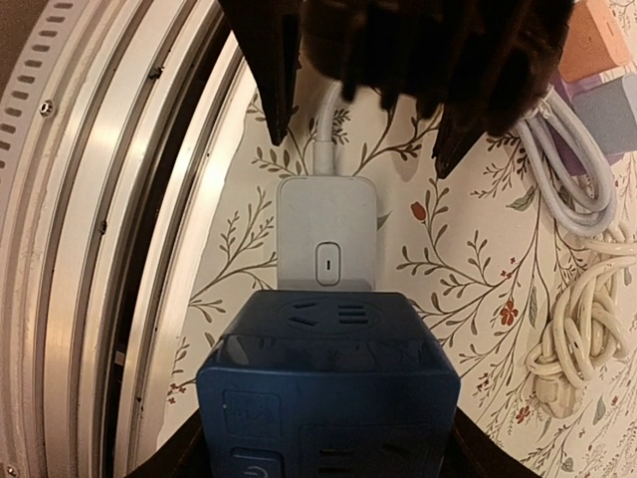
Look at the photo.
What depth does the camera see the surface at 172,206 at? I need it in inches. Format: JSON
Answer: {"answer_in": 6.8}
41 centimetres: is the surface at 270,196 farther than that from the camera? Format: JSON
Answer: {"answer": false}
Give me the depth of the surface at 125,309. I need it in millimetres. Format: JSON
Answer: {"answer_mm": 173}
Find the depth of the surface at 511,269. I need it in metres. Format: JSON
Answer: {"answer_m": 0.188}
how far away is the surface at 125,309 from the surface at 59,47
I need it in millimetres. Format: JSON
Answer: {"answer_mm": 170}
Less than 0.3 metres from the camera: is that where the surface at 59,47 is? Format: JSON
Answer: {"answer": true}
